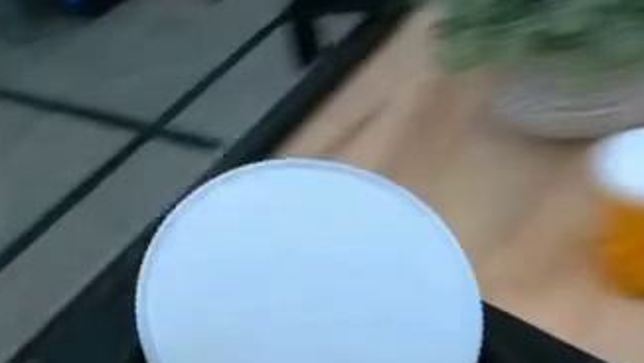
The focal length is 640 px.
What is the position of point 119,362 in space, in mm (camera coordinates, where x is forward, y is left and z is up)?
(73, 24, -21)

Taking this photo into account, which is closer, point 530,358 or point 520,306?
point 530,358

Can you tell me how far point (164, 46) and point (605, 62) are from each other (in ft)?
8.878

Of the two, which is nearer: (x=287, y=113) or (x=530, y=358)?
(x=530, y=358)

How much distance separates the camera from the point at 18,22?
3.270 m

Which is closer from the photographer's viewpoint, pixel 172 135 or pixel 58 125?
pixel 172 135

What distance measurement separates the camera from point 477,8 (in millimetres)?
353

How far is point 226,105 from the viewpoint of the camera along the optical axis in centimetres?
232.0

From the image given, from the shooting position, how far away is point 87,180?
213.1 cm

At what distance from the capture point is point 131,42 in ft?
9.752

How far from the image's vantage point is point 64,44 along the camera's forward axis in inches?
124.27

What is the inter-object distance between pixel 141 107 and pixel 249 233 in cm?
248.6

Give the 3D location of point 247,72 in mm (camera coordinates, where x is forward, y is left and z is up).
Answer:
(2474, 293, 423)

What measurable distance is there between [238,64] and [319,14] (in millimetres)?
2041

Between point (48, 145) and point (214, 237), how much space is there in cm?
253.8

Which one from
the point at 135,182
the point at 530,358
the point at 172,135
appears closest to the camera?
the point at 530,358

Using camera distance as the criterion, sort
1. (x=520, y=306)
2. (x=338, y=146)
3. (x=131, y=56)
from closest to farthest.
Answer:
(x=520, y=306)
(x=338, y=146)
(x=131, y=56)

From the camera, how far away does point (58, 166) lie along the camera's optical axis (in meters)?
2.250

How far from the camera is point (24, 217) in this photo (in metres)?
2.048

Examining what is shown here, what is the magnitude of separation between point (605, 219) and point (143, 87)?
246.4 centimetres

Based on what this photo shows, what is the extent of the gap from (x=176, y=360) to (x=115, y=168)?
219.1 centimetres

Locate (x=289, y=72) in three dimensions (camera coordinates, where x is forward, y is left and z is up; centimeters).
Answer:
(239.3, 12.9, 40.6)

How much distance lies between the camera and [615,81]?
351 millimetres
